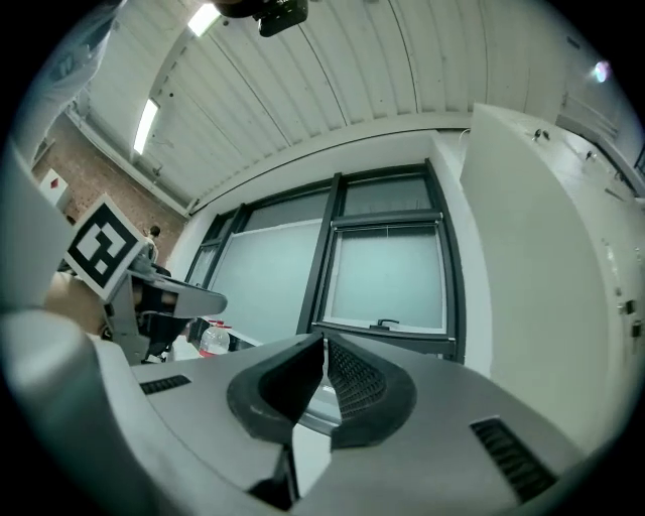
sensor-to-point at x=284, y=194 distance (inches) ... 75.8
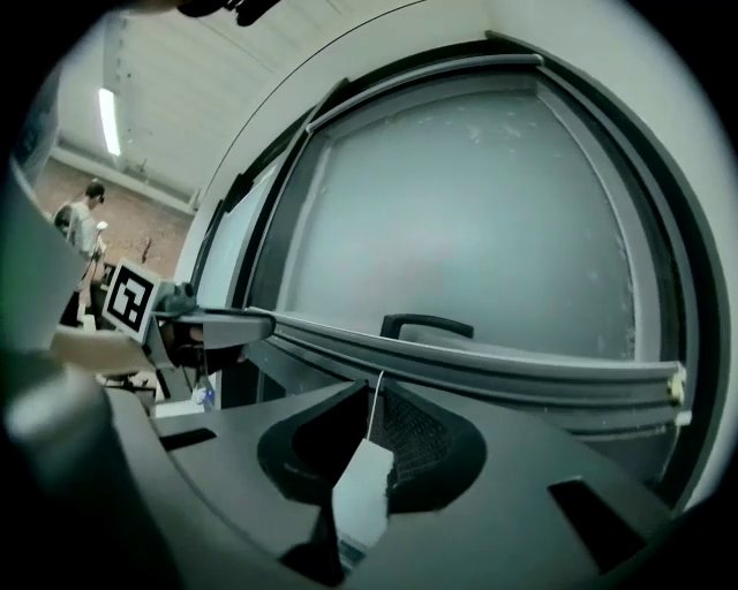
sensor-to-point at x=301, y=356 distance (inches) ... 10.5
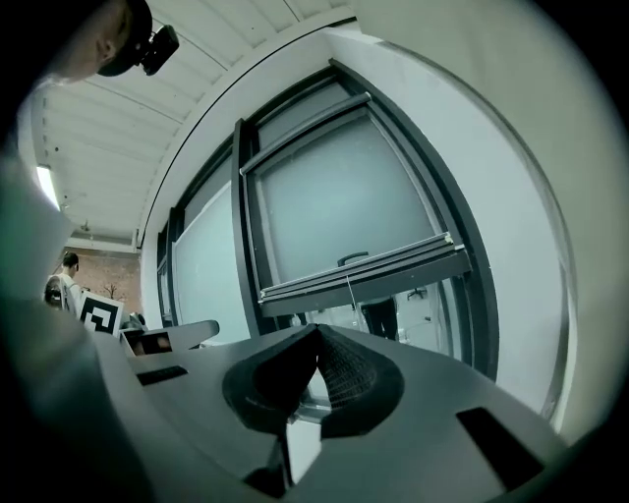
sensor-to-point at x=194, y=336 distance (inches) ... 5.5
